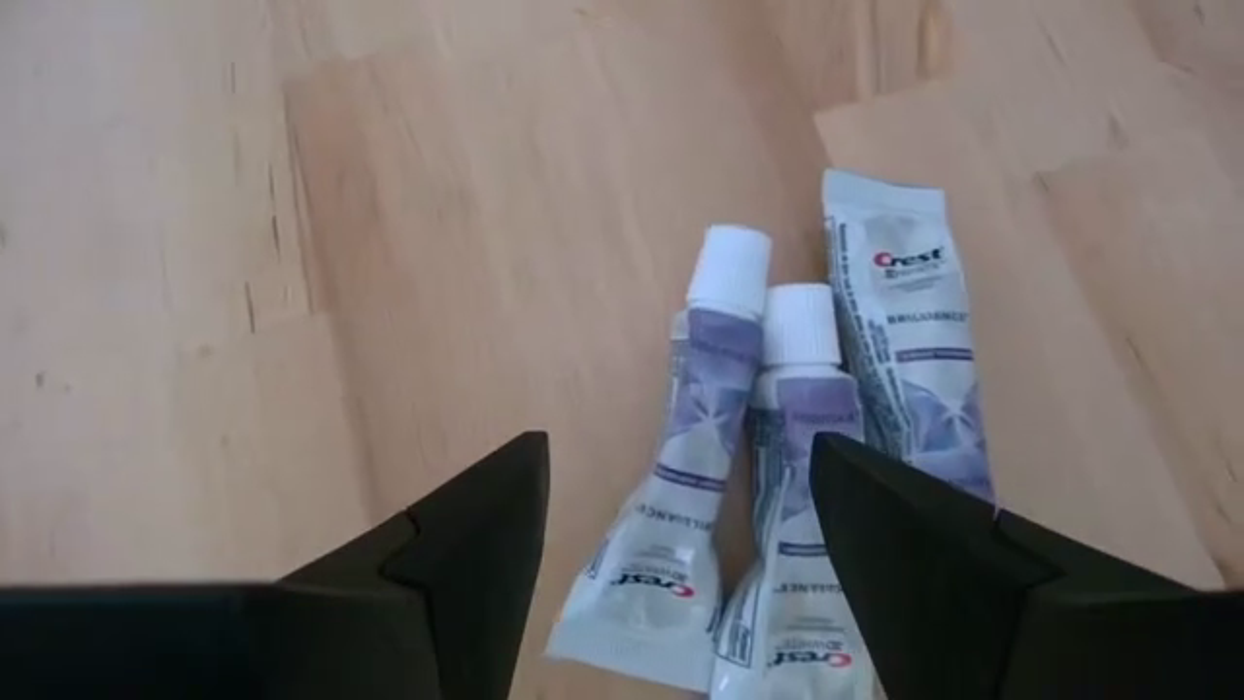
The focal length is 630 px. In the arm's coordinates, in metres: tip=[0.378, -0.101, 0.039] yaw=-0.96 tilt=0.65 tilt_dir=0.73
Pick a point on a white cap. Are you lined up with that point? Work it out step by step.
White cap: at (731, 265)
Going straight down, the gripper lands at: (685, 478)
Gap right in the picture ≈ 0.011 m
Gap up in the picture ≈ 0.046 m
Picture right, in the arm's axes = (cos(yaw), sin(yaw)) = (cos(-0.96), sin(-0.96)) = (0.574, -0.819)
Picture up, in the arm's axes = (-sin(yaw), cos(yaw)) = (0.819, 0.574)
Move = gap right * picture right + gap up * picture up = 0.011 * (0.574, -0.819) + 0.046 * (0.819, 0.574) = (0.044, 0.017) m
Goal = tip + move = (0.378, -0.101) + (0.044, 0.017) = (0.422, -0.084) m
Length of the move = sqrt(0.044^2 + 0.017^2) = 0.047 m
Lined up (within 0.02 m)? 0.047 >= 0.02, so no
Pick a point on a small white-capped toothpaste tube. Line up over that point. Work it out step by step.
Small white-capped toothpaste tube: at (900, 290)
Going straight down, the gripper lands at: (685, 478)
Gap right in the picture ≈ 0.048 m
Gap up in the picture ≈ 0.041 m
Picture right, in the arm's axes = (cos(yaw), sin(yaw)) = (cos(-0.96), sin(-0.96)) = (0.574, -0.819)
Picture up, in the arm's axes = (-sin(yaw), cos(yaw)) = (0.819, 0.574)
Move = gap right * picture right + gap up * picture up = 0.048 * (0.574, -0.819) + 0.041 * (0.819, 0.574) = (0.061, -0.016) m
Goal = tip + move = (0.378, -0.101) + (0.061, -0.016) = (0.439, -0.117) m
Length of the move = sqrt(0.061^2 + (-0.016)^2) = 0.063 m
Already lined up (within 0.02 m)? 0.063 >= 0.02, so no
